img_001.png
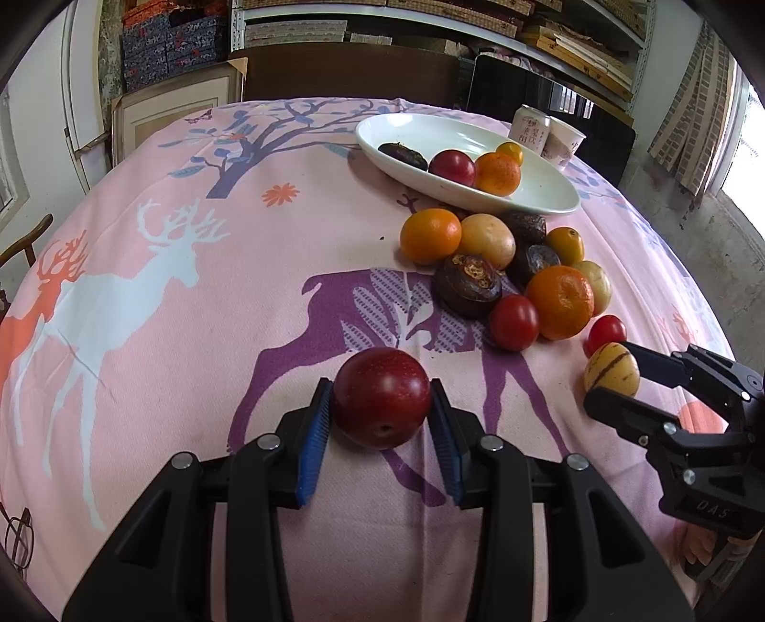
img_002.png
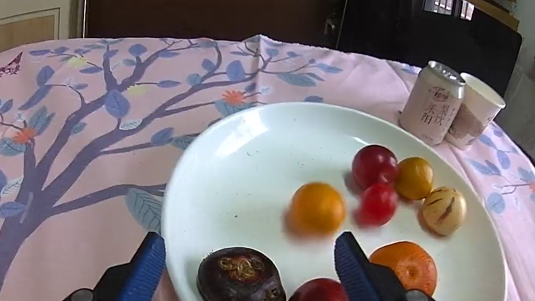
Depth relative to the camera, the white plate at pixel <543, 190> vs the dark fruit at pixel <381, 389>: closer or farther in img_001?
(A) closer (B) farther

B

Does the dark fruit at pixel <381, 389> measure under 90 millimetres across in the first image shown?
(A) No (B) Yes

B

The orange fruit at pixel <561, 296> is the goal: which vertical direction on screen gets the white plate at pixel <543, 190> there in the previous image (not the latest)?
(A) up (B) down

B

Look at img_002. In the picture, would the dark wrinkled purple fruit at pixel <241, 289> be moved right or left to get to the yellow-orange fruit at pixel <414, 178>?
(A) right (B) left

A

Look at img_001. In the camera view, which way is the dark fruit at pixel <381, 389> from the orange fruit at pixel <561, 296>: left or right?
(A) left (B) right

A

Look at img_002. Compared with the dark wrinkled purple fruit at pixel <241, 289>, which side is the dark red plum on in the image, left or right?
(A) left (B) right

B

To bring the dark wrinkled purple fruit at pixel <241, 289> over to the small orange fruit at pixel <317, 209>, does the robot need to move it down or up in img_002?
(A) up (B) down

A

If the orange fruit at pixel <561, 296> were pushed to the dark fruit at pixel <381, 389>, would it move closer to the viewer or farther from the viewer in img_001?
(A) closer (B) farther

A

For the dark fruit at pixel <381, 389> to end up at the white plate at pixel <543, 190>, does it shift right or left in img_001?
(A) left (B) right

B

